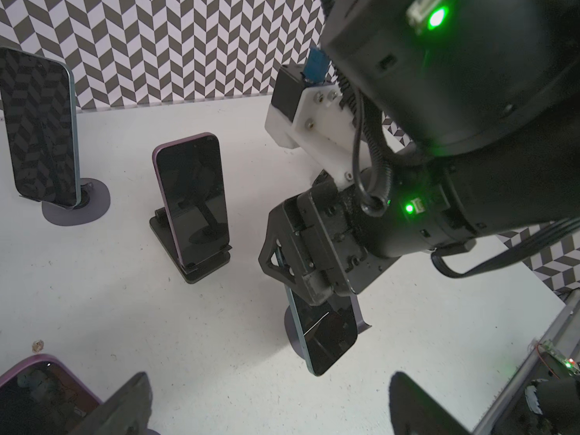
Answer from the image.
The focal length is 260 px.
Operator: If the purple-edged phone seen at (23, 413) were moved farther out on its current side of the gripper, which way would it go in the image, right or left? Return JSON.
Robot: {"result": "left"}
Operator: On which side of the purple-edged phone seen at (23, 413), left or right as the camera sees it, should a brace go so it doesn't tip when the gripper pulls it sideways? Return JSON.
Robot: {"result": "right"}
